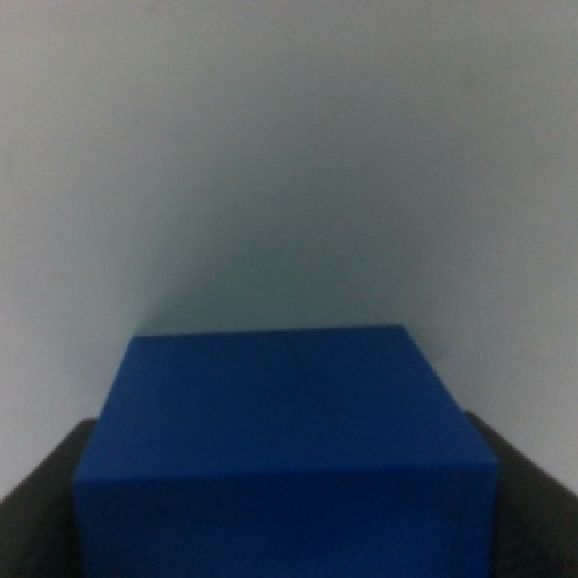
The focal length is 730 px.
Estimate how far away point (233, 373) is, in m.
0.119
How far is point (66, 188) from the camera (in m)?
0.125
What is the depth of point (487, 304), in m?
0.138
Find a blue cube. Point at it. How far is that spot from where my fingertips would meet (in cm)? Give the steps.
Where the fingertips would meet: at (275, 478), depth ≈ 11.9 cm
Blue cube: at (289, 458), depth ≈ 9.5 cm
Forward = object depth - fingertip depth = 9.5 - 11.9 = -2.4 cm
Right of the fingertips ≈ 0.1 cm
Down from the fingertips ≈ -0.9 cm
Total distance = sqrt(forward^2 + right^2 + down^2) = sqrt((-2.4)^2 + 0.1^2 + (-0.9)^2) = 2.6 cm
